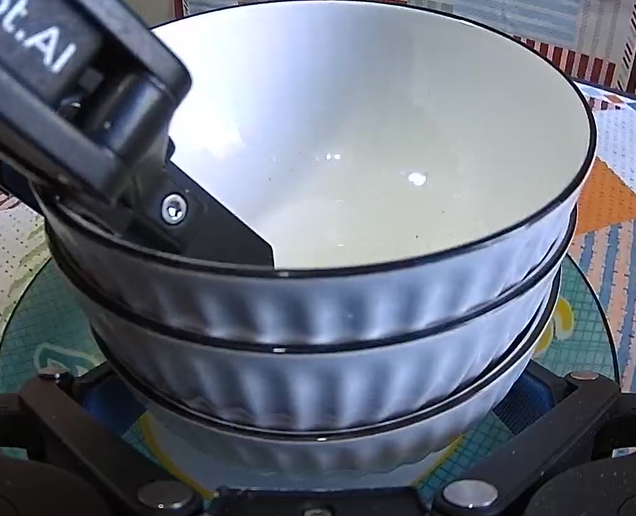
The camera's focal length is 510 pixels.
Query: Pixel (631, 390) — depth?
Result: around 18.9 centimeters
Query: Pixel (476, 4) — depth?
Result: around 105.1 centimeters
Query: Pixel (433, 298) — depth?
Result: around 6.7 centimeters
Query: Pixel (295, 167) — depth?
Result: around 15.1 centimeters
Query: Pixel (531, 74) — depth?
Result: around 11.2 centimeters
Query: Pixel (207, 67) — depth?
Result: around 13.4 centimeters
